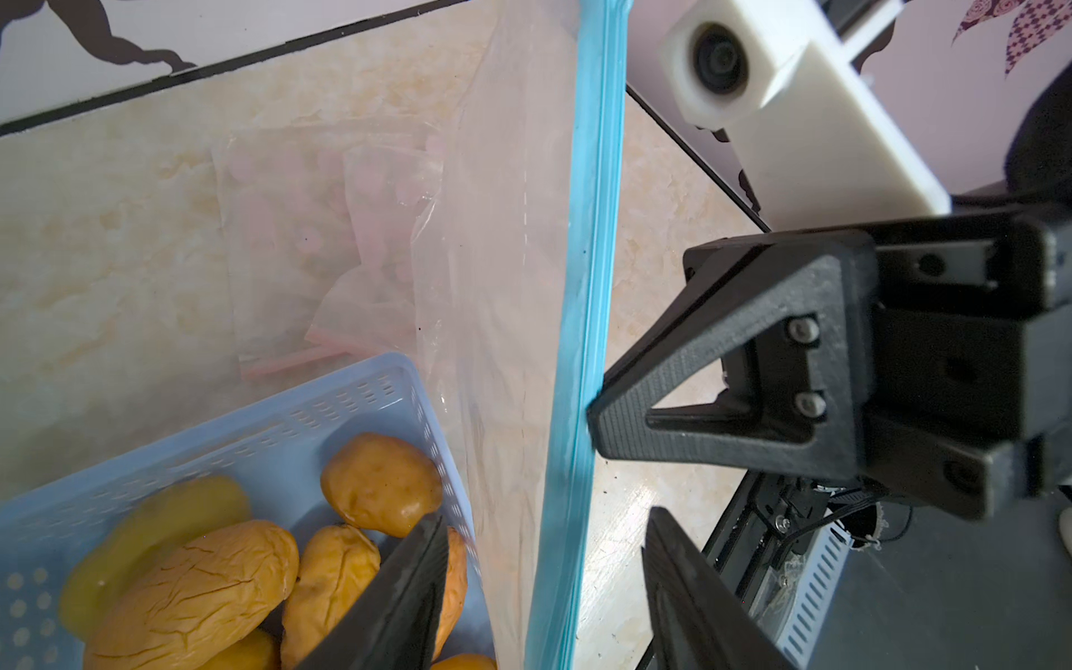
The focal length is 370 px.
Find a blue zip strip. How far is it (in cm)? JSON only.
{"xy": [580, 290], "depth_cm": 10.9}
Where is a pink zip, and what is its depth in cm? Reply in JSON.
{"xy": [325, 260], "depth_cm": 37.0}
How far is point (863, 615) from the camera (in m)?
0.392
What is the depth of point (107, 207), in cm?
33.6
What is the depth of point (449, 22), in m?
0.560
